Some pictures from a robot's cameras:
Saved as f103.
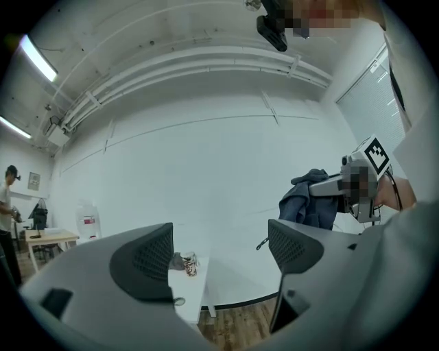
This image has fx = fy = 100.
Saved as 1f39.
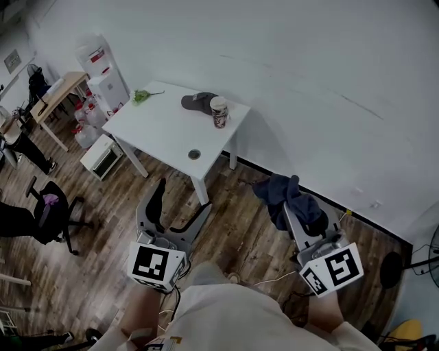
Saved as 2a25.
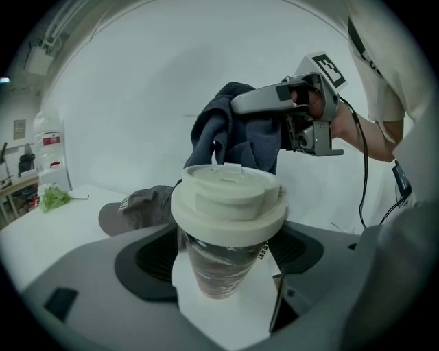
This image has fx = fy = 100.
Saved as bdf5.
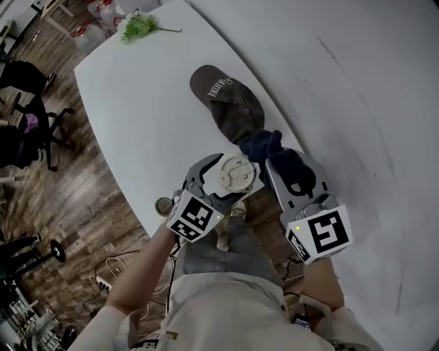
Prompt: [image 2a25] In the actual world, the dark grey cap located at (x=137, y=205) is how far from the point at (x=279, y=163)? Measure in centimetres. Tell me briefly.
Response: Looks like 43.8 cm.

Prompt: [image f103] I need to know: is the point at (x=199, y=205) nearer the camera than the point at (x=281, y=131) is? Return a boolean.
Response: true

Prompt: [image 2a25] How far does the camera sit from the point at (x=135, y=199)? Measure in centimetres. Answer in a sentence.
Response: It's about 18.8 cm away.

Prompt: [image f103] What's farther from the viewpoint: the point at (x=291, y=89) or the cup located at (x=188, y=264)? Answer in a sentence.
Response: I think the point at (x=291, y=89).

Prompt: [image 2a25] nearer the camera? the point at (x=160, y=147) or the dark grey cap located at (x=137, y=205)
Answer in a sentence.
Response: The nearer one is the dark grey cap located at (x=137, y=205).

